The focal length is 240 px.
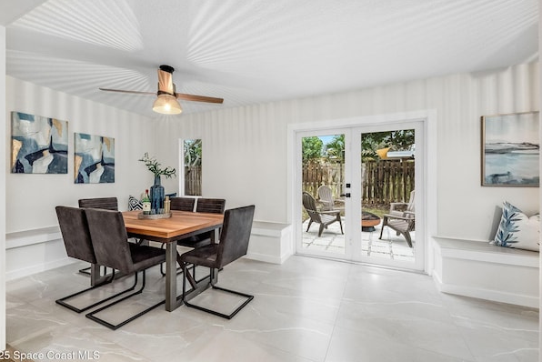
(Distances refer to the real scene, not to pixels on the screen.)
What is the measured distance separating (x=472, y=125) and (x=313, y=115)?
1.86 metres

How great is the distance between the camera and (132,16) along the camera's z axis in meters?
1.76

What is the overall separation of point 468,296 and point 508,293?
0.31 meters

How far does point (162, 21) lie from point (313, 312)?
2.71 metres

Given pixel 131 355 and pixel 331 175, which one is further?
pixel 331 175

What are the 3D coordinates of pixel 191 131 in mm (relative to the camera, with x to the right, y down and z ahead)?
(-1500, -933, 4455)

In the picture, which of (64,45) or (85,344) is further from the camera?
(64,45)

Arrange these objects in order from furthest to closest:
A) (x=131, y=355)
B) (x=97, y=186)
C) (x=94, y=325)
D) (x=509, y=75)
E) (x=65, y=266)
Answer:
(x=97, y=186) > (x=65, y=266) > (x=509, y=75) > (x=94, y=325) > (x=131, y=355)

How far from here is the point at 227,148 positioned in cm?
412

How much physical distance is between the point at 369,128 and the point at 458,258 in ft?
5.94

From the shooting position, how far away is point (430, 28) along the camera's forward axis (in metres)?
1.94

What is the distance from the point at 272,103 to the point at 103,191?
314 cm

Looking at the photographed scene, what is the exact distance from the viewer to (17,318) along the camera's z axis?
1932 mm

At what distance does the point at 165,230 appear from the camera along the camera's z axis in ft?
6.48

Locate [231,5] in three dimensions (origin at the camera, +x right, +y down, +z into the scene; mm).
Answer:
(-282, -1238, 1673)

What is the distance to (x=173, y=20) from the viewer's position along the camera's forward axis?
181cm

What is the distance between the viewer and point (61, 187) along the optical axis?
11.0ft

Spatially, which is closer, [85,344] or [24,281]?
[85,344]

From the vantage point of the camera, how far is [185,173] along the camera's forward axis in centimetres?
464

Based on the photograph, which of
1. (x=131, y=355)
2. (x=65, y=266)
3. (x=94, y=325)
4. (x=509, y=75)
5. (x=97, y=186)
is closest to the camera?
(x=131, y=355)

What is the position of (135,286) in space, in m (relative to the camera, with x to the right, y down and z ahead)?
(-1.47, 1.14, 2.56)

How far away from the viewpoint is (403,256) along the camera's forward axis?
10.5 ft

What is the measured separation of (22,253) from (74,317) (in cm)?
152
